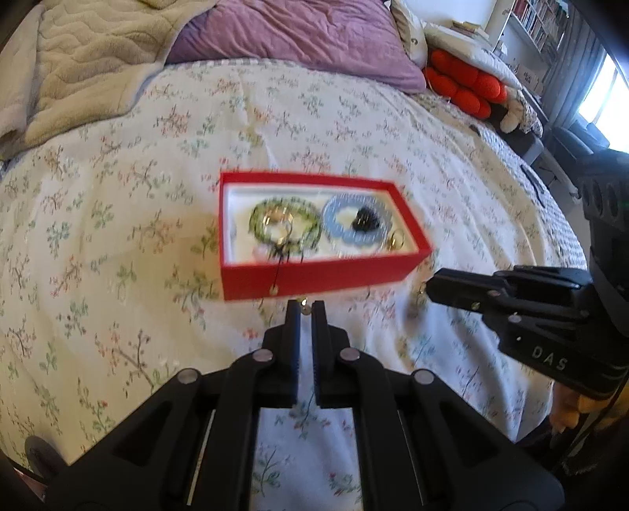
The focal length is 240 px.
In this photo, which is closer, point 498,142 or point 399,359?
point 399,359

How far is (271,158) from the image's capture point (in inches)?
11.37

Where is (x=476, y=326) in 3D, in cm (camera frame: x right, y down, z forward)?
(20.5, 9.3, 22.3)

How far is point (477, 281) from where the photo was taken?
122 millimetres

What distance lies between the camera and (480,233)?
1.076 feet

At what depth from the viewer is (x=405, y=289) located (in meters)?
0.235

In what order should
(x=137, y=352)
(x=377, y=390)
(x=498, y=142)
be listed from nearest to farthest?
(x=377, y=390), (x=137, y=352), (x=498, y=142)

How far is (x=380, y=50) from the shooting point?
1.774 ft

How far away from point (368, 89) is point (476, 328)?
0.517 meters

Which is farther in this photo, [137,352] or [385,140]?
[385,140]

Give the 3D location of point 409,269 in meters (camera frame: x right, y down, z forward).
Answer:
(0.101, 0.020, 0.216)

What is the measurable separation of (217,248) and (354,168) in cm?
21.9

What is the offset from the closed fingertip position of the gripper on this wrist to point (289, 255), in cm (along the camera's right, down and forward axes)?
(-1.0, -2.9, 5.0)

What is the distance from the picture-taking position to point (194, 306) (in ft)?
0.570

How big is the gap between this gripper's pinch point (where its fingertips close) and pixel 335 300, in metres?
0.084

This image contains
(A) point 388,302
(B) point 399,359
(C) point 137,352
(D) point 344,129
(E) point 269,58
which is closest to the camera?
(C) point 137,352

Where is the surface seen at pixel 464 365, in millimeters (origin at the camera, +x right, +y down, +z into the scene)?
(172, 127, 196)

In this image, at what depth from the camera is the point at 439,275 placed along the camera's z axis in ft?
0.461

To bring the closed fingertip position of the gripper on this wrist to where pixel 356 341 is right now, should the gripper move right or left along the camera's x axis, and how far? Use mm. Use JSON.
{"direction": "right", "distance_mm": 45}

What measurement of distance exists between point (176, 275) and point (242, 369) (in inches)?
5.54

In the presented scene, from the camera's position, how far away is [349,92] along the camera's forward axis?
0.411 m

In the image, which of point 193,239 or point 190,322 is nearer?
point 190,322

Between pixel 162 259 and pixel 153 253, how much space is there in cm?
1.2

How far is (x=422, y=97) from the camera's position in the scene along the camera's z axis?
64.0cm

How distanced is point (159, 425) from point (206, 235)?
18.1 cm

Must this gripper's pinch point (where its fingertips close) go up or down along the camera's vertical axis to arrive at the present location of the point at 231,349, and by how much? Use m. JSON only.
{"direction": "down", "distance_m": 0.041}

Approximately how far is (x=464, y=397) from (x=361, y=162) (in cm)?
33.4
